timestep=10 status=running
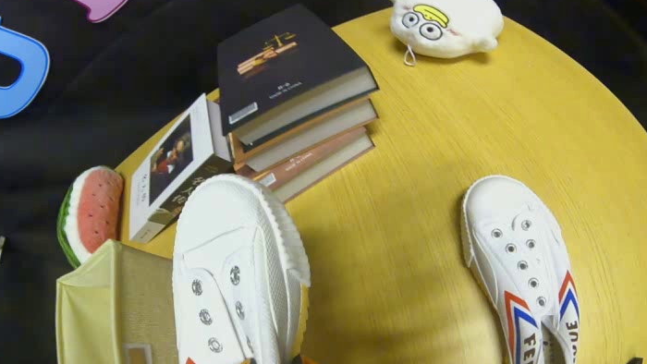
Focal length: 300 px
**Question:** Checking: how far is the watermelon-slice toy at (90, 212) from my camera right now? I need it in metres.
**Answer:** The watermelon-slice toy at (90, 212) sits about 0.485 metres away.

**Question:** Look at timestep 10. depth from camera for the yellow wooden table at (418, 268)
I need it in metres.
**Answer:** That's 0.282 metres.

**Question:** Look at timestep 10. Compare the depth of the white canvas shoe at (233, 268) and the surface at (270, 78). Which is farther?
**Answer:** The surface at (270, 78) is more distant.

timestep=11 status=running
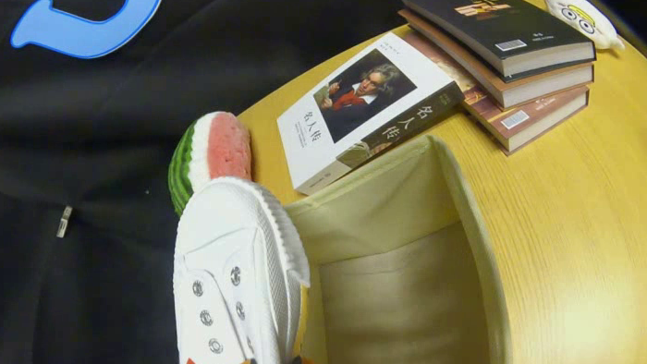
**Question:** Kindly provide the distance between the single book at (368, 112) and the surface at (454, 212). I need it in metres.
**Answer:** I'd say 0.184 metres.

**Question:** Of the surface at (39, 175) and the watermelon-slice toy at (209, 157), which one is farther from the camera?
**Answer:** The surface at (39, 175) is further.

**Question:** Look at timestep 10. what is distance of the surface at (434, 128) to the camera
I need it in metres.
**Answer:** Approximately 0.357 metres.

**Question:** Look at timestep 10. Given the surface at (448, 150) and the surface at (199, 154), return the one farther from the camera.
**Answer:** It's the surface at (199, 154).

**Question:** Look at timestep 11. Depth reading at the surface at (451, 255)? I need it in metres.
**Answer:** The surface at (451, 255) sits about 0.297 metres away.

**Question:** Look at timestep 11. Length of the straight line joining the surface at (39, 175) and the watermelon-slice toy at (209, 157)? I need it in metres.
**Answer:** Just about 0.705 metres.

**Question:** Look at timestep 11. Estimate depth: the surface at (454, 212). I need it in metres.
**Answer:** Roughly 0.284 metres.

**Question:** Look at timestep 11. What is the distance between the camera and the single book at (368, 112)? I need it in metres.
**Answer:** The camera is 0.387 metres from the single book at (368, 112).

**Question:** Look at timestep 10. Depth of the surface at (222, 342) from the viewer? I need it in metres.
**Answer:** Its depth is about 0.123 metres.

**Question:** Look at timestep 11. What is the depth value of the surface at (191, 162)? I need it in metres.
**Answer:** Depth: 0.461 metres.

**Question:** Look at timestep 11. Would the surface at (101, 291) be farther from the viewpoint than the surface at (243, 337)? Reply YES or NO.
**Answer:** YES.

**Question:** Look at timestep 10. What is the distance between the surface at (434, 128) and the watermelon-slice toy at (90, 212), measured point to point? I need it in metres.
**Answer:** Somewhere around 0.635 metres.

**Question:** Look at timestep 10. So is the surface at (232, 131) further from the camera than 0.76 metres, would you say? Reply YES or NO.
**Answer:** NO.

